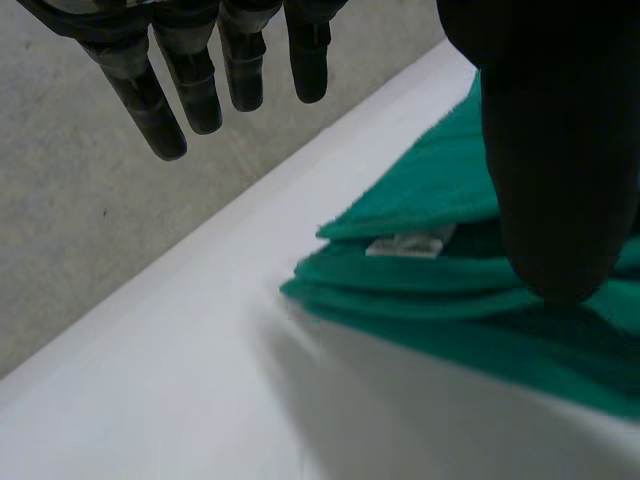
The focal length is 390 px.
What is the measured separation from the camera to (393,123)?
0.511m

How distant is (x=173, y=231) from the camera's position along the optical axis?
0.611 meters

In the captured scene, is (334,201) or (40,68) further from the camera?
(40,68)

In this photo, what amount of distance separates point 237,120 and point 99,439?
0.478 meters

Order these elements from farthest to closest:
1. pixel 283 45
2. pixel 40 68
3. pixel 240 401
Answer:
pixel 283 45
pixel 40 68
pixel 240 401

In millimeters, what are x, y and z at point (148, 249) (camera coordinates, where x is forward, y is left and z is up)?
(601, 265, -10)

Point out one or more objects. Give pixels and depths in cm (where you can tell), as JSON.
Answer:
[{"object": "small white label", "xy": [405, 245]}, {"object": "grey wall", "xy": [81, 251], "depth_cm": 56.5}]

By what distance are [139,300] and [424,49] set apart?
656mm

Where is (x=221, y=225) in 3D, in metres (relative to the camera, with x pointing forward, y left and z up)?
(0.560, 0.142, 0.025)

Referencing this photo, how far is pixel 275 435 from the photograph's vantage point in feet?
0.687

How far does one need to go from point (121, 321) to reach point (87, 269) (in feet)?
0.530

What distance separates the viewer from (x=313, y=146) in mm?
632

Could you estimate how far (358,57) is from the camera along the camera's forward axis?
68.5cm

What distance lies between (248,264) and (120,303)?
24.3cm

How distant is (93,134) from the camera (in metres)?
0.544

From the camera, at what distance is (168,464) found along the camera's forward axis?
22.6 centimetres

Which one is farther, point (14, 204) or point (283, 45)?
point (283, 45)

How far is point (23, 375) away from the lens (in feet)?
1.659
